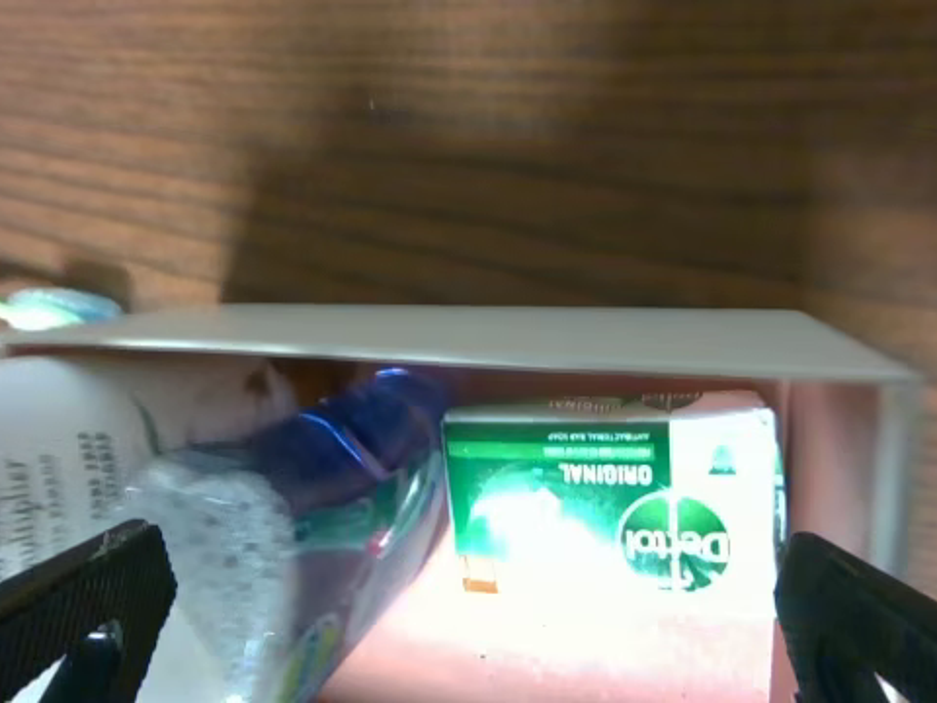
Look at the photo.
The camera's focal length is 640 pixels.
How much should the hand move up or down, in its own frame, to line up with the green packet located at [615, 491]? 27 millimeters down
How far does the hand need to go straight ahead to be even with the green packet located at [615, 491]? 58 millimeters
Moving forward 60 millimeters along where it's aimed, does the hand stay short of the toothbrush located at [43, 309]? yes
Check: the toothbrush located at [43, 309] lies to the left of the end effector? yes
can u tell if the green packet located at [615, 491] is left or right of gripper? right
